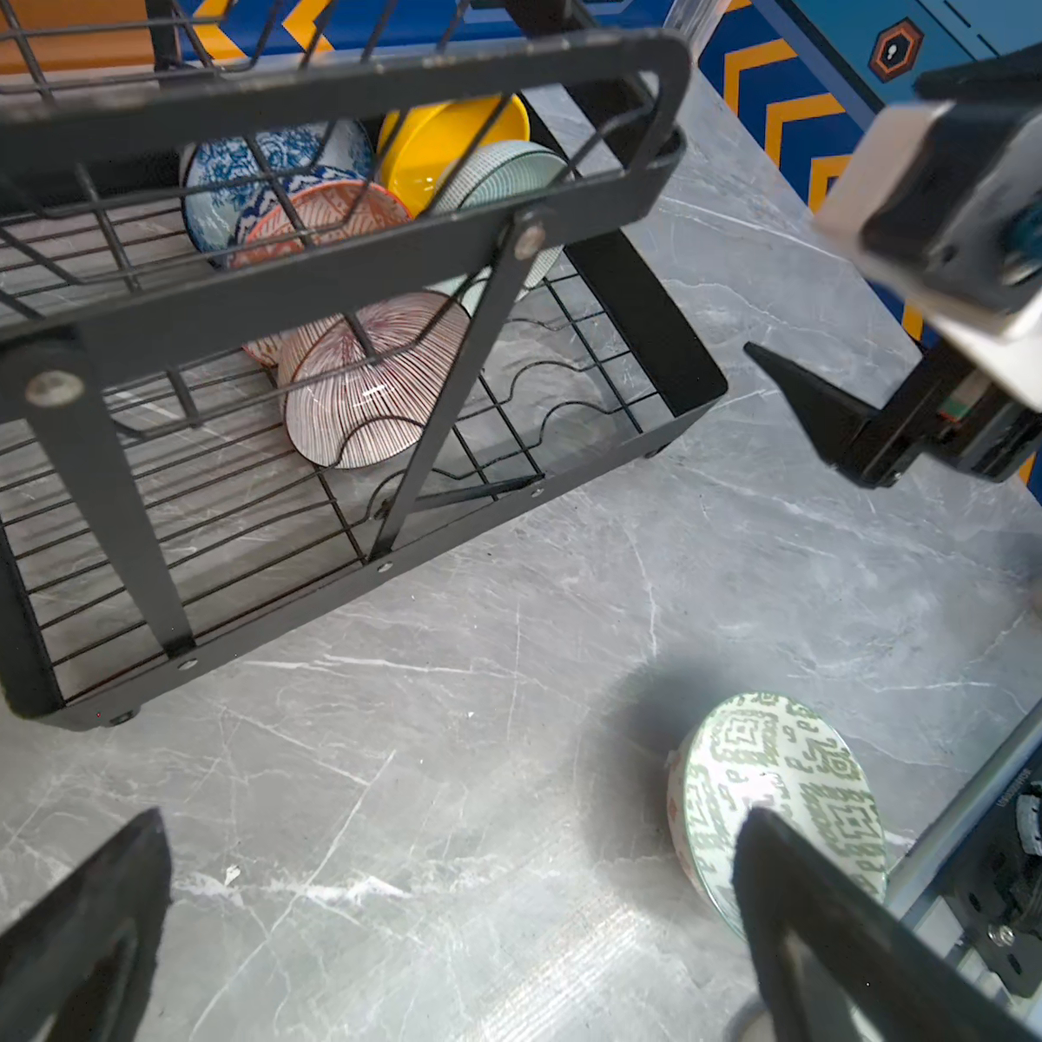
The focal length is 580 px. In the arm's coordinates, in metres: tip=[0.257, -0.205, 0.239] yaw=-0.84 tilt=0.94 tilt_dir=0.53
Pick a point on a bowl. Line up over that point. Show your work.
Bowl: at (764, 754)
Going straight down, the gripper lands at: (331, 822)
Offset right in the picture ≈ 0.250 m
Offset up in the picture ≈ 0.032 m
Picture right, in the arm's axes = (cos(yaw), sin(yaw)) = (cos(-0.84), sin(-0.84)) = (0.667, -0.745)
Picture up, in the arm's axes = (-sin(yaw), cos(yaw)) = (0.745, 0.667)
Move = offset right × picture right + offset up × picture up = 0.250 × (0.667, -0.745) + 0.032 × (0.745, 0.667) = (0.191, -0.165) m
New position = tip + move = (0.257, -0.205) + (0.191, -0.165) = (0.448, -0.370) m
Length of the move = √(0.191² + (-0.165)²) = 0.252 m
Lined up before the move (within 0.02 m)? 0.252 ≥ 0.02, so no
